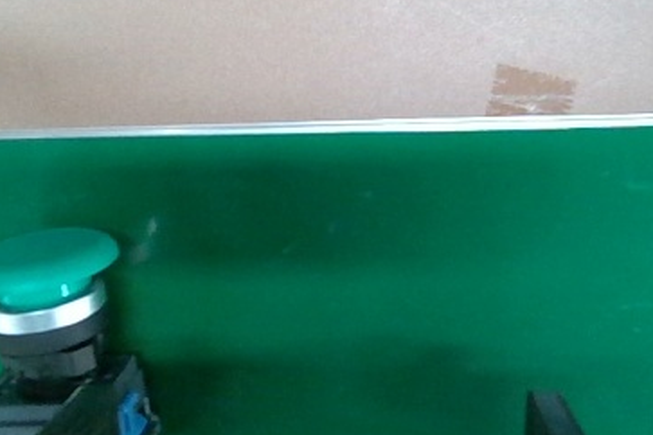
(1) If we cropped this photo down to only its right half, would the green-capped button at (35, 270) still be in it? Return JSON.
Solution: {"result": "no"}
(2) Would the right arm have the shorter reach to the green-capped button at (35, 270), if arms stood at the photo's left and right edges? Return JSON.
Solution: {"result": "no"}
